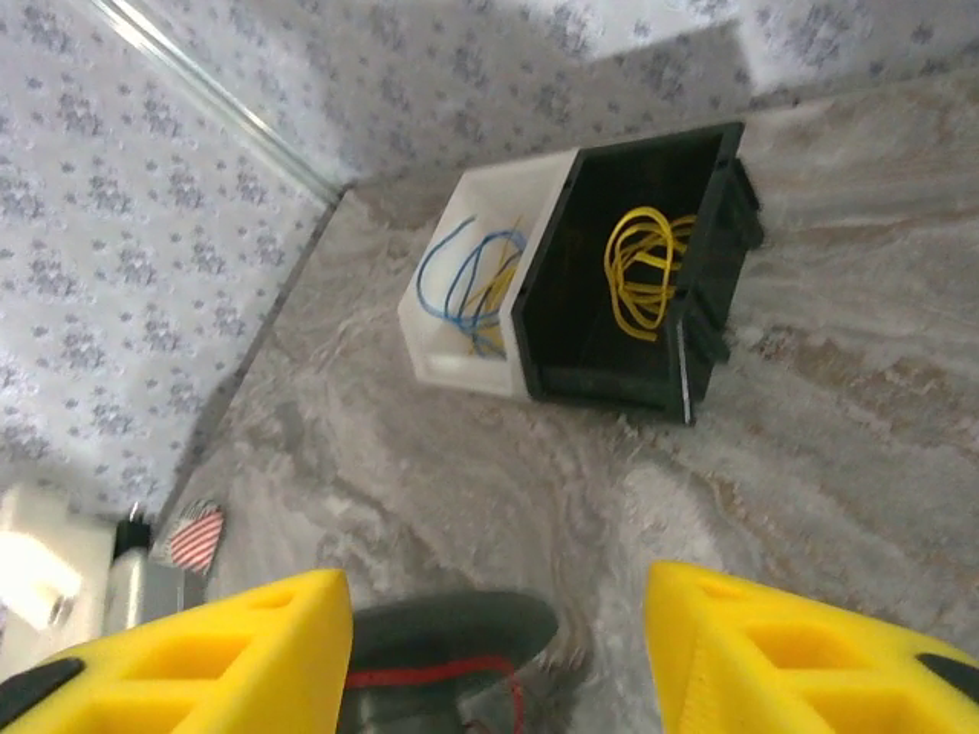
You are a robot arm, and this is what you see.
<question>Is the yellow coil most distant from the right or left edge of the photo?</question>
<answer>Left</answer>
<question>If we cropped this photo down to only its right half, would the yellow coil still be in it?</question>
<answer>Yes</answer>
